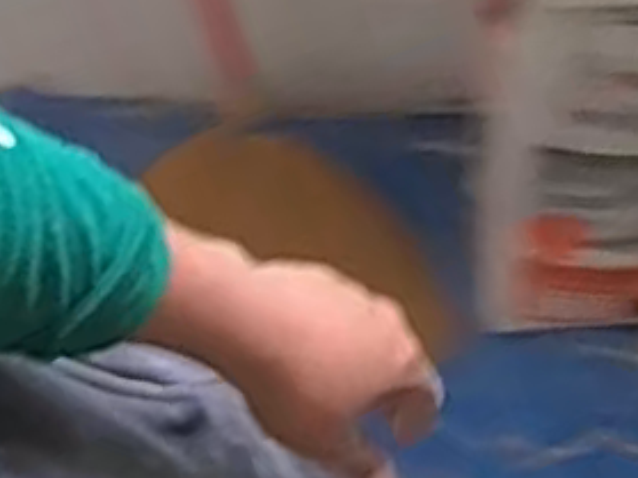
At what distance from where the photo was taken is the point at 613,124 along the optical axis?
46.47 inches

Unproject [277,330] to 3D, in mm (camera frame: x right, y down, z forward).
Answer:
(-17, 39, 560)

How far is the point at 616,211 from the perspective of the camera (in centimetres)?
126.3

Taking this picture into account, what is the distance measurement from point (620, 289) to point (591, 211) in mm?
117

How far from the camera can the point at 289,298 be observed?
0.580 meters

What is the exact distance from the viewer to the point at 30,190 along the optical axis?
463 mm

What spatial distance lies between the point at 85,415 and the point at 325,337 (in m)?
0.107

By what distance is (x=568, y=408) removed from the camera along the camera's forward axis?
4.628 ft

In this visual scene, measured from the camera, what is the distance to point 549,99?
1.179 metres

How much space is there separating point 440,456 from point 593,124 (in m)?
0.429

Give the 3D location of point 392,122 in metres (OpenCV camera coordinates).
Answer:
(0.087, -0.137, 1.514)

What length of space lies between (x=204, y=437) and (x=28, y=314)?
206mm

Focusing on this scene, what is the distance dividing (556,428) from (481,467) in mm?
93

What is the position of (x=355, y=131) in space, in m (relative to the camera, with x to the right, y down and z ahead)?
(0.044, -0.127, 1.524)

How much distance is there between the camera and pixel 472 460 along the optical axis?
1.411m

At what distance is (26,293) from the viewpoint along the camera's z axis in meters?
0.470

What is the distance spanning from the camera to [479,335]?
1.421m
